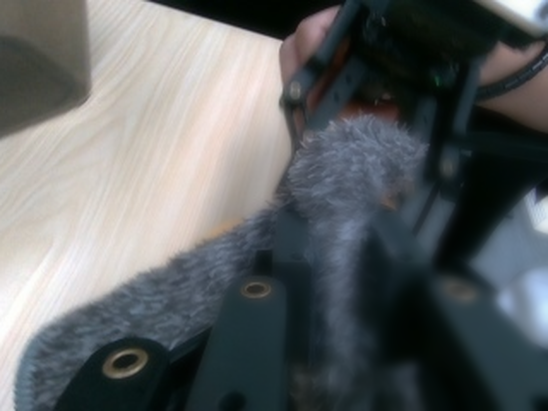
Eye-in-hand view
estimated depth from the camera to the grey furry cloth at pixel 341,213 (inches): 3.9
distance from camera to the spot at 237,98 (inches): 14.6
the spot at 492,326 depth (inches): 2.3
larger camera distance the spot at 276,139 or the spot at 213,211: spot at 276,139
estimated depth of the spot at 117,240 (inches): 9.8
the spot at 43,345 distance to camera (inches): 4.0
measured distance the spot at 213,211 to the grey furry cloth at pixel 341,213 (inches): 7.5
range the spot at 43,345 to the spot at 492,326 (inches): 4.2
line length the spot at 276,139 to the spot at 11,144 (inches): 8.0
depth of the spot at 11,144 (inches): 11.1
